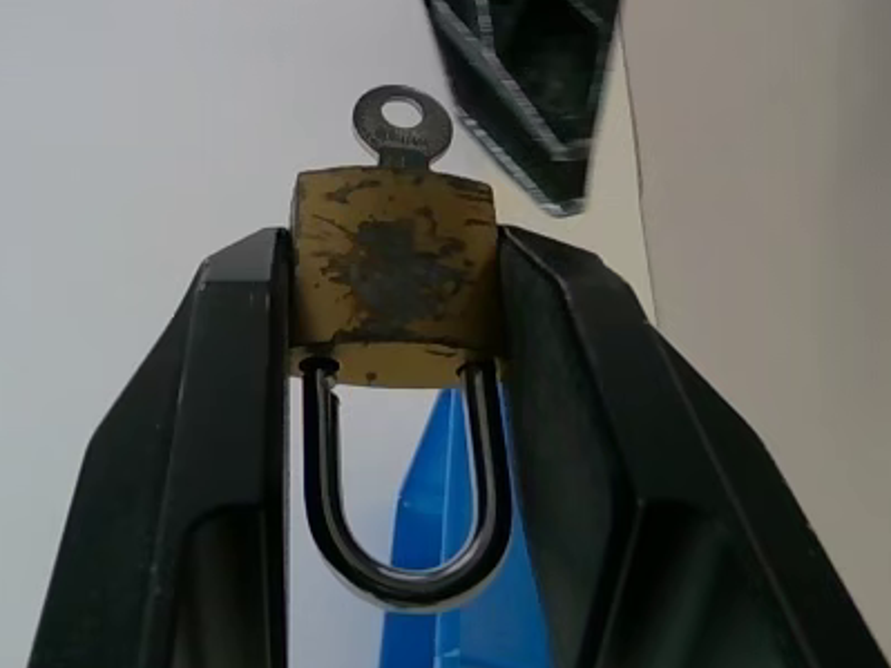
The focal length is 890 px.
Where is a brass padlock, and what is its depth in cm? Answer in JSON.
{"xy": [394, 237], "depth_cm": 9.3}
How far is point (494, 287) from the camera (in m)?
0.095
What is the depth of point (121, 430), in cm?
6.8
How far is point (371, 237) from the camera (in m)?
0.093
